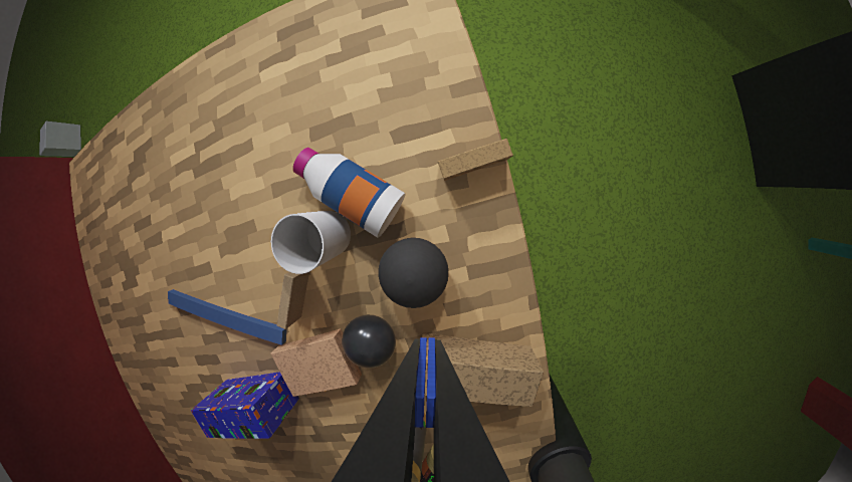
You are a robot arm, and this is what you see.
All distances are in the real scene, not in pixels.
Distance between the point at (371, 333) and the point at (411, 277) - 0.08 meters
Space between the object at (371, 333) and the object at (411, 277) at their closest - 0.03 meters
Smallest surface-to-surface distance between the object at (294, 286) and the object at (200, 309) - 0.02 meters
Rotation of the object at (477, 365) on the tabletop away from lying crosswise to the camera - 8 deg
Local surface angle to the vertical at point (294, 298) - 1 deg
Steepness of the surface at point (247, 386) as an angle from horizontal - 90 deg
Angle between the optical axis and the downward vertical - 9 deg
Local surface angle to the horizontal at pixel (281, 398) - 90 deg
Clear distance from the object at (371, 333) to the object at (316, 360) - 0.01 meters
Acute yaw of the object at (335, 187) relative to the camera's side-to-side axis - 32 deg
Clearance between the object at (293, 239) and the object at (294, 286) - 0.02 meters
